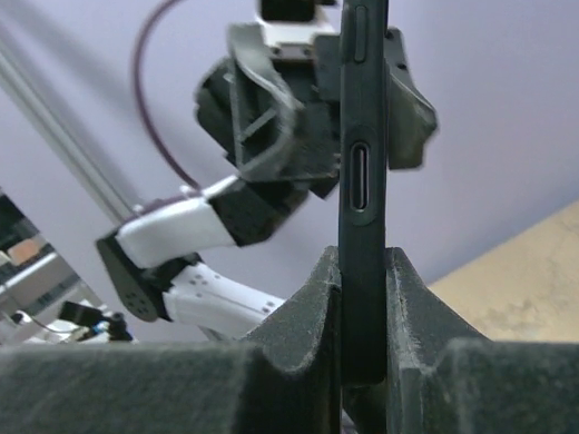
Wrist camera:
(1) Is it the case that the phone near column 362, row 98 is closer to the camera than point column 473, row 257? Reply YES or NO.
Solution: YES
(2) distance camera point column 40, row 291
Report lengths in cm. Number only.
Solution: 121.2
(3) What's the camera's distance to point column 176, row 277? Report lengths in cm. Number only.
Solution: 61.4
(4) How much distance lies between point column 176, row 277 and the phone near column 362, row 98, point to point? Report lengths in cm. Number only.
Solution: 52.0
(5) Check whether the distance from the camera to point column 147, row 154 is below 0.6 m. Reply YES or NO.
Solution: NO
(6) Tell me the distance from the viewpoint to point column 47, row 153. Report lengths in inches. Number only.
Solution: 36.0
